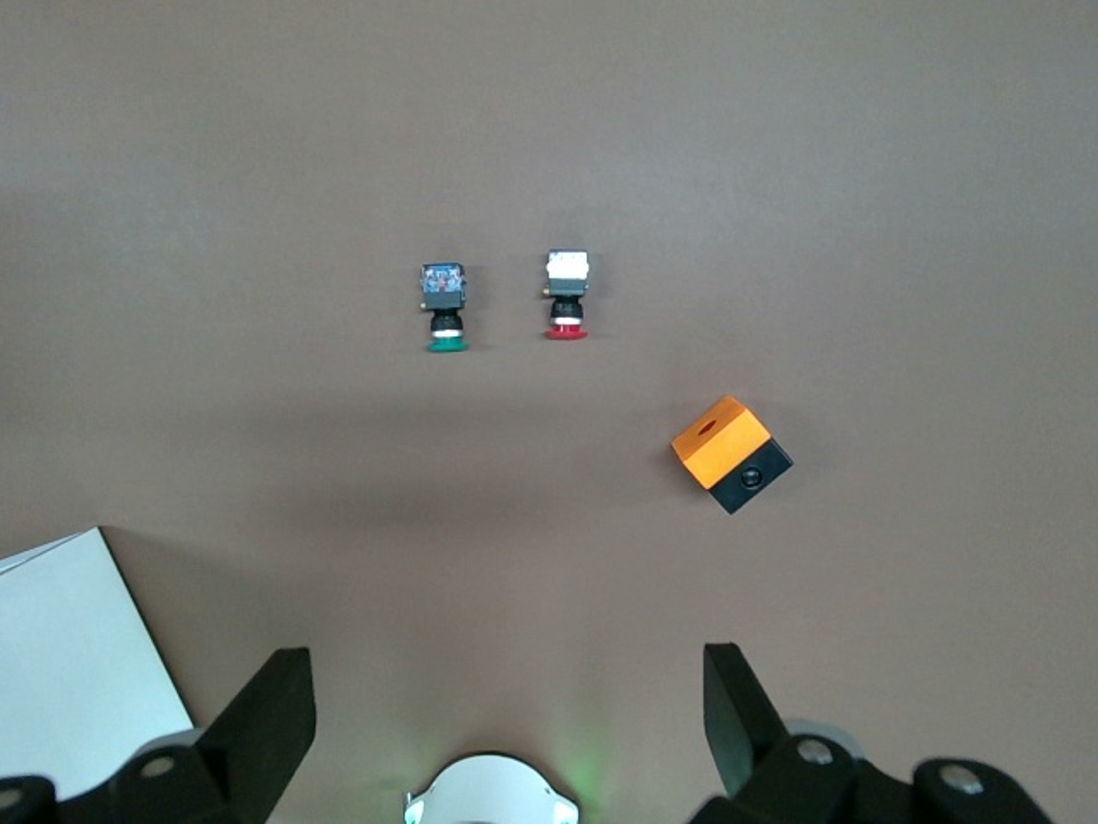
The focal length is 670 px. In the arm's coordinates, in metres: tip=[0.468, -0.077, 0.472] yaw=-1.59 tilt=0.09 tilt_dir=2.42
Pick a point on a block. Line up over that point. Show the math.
Block: pixel (729, 454)
Spot straight below the gripper: (565, 384)
Gap right in the picture ≈ 0.142 m
Gap up in the picture ≈ -0.050 m
Picture right, in the arm's axes = (cos(yaw), sin(yaw)) = (cos(-1.59), sin(-1.59)) = (-0.019, -1.000)
Picture up, in the arm's axes = (-sin(yaw), cos(yaw)) = (1.000, -0.019)
Move = gap right × picture right + gap up × picture up = 0.142 × (-0.019, -1.000) + (-0.050) × (1.000, -0.019) = (-0.053, -0.141) m
Target = tip + move = (0.468, -0.077) + (-0.053, -0.141) = (0.415, -0.218) m
Length of the move = √((-0.053)² + (-0.141)²) = 0.151 m
Lined up before moving (within 0.02 m)? 0.151 ≥ 0.02, so no
